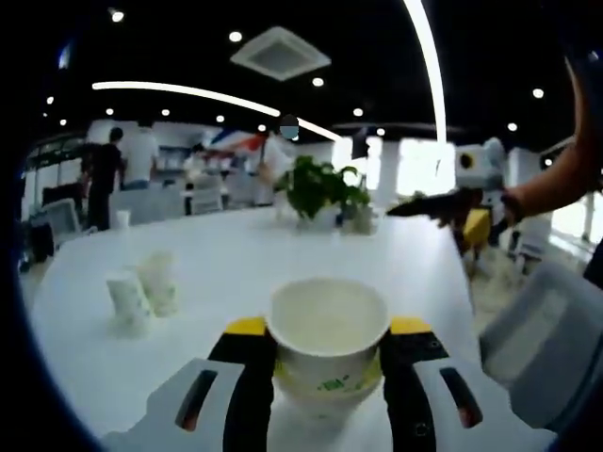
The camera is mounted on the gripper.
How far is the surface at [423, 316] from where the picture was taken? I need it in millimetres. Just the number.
287
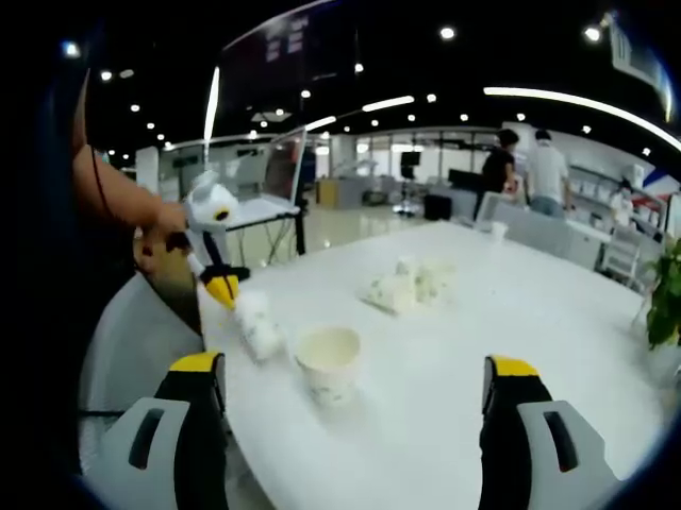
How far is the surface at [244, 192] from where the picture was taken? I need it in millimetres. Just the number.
5102
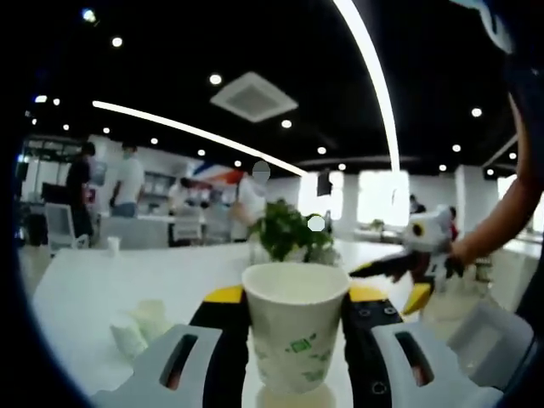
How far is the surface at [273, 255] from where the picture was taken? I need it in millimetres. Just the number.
795
